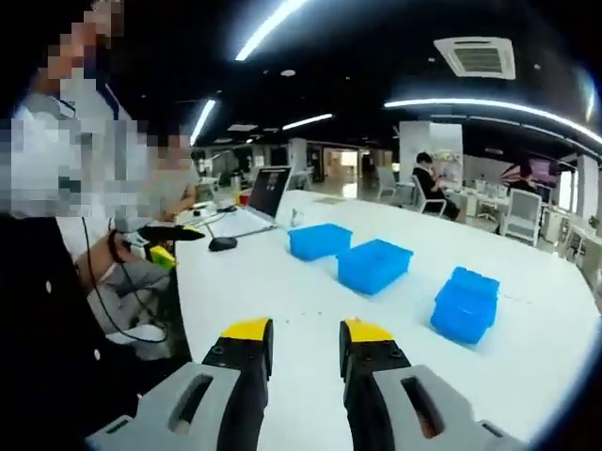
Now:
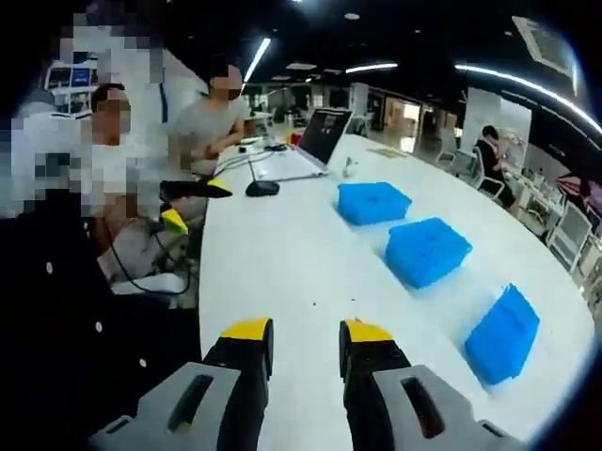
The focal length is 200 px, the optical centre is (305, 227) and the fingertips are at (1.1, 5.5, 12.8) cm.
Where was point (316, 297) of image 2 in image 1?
[287, 316]
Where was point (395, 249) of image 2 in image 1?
[344, 269]
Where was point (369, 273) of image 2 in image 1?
[326, 292]
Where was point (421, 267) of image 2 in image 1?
[370, 277]
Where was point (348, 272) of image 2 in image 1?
[309, 294]
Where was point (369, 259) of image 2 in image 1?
[324, 283]
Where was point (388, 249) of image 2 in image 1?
[339, 271]
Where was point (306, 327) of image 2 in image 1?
[285, 340]
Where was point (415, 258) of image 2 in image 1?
[363, 272]
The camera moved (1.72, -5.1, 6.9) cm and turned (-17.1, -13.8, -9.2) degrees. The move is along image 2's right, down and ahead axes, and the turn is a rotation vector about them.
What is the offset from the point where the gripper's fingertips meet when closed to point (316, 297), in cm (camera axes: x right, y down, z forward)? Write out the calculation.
Match in image 1: (287, 316)
Lens distortion: too large to triangulate
Estimated depth ≈ 28.5 cm
Right of the camera ≈ 1.7 cm
Down from the camera ≈ 10.5 cm
From the fingertips = (right, down, depth) - fingertips = (1.7, 10.5, 28.5) - (1.1, 5.5, 12.8) = (0.6, 5.0, 15.7) cm
Between the fingers? no
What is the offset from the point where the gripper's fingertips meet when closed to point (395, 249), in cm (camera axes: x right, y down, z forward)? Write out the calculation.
Match in image 1: (344, 269)
Lens distortion: small
Without the rotation = (344, 269) rotated by (17.1, 13.8, 9.2) degrees = (393, 220)
Parallax in y = 220 - 249 = -29 px
Pixels from centre = 220 - 227 = -7 px
Depth = (focal length × move down - pixels from centre × move ahead) / parallax = (200 × (-5.1) - (-7) × 6.9) / (-29) = (-1020 - (-48.3)) / (-29) = -971.7 / (-29) = 33.5 cm
Right of the camera ≈ 16.4 cm
Down from the camera ≈ 4.0 cm
From the fingertips = (right, down, depth) - fingertips = (16.4, 4.0, 33.5) - (1.1, 5.5, 12.8) = (15.3, -1.5, 20.7) cm
Between the fingers? no
